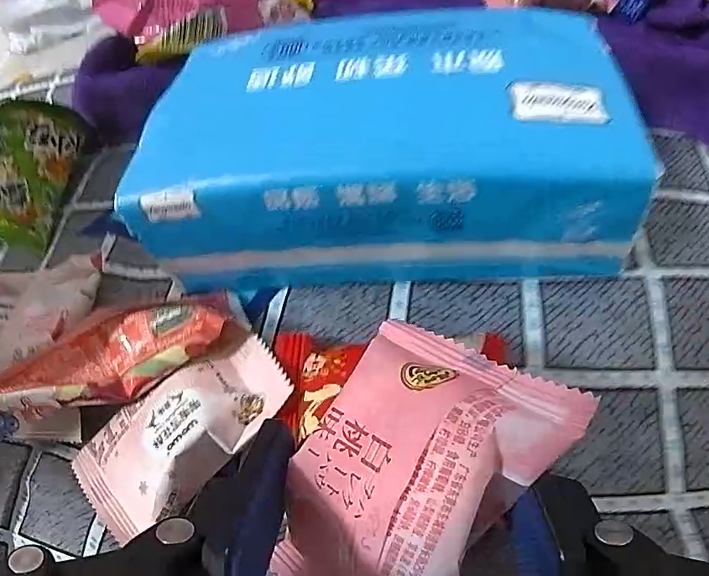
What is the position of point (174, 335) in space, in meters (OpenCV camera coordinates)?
(-0.054, 0.014, 0.149)

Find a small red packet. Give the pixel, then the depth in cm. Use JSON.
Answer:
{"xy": [322, 373], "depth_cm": 13.3}

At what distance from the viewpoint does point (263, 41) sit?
0.546 ft

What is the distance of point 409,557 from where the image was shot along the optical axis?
84 mm

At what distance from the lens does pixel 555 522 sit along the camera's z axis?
0.076 metres

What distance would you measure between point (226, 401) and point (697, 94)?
0.214 meters

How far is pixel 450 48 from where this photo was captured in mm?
144

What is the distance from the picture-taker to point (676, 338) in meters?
0.140

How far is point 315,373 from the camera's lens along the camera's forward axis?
5.29 inches

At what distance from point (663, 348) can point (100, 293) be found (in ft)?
0.677

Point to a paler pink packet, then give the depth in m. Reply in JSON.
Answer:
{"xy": [184, 436], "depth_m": 0.133}

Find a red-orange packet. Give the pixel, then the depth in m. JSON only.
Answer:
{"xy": [117, 352], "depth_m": 0.147}

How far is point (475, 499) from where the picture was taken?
85mm

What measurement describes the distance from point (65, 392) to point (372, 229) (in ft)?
0.343

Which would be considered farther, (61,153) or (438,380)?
(61,153)

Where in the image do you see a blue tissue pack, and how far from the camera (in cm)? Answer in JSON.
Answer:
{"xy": [393, 151], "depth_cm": 12.8}

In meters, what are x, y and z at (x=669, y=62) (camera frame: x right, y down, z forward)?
(0.126, -0.093, 0.167)

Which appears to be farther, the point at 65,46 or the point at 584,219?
the point at 65,46

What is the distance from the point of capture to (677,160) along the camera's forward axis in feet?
0.587

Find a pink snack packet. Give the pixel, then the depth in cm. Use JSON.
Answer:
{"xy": [427, 486], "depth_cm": 8.8}

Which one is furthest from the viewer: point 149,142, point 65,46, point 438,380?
point 65,46

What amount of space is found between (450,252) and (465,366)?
59mm
